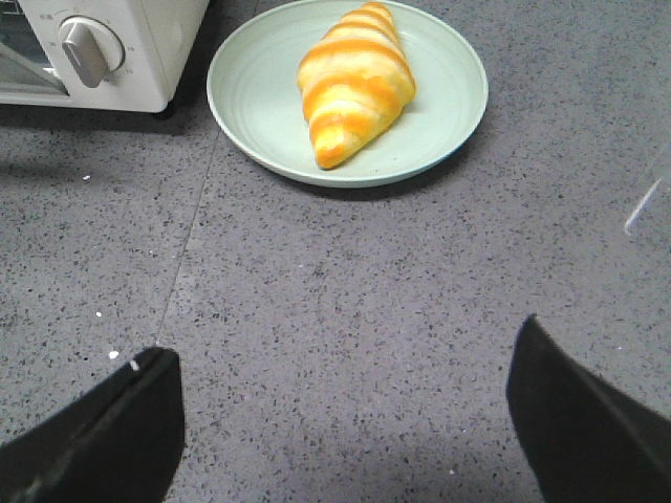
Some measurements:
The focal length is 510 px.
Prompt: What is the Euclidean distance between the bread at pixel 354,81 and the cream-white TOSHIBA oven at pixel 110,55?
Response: 14.8 centimeters

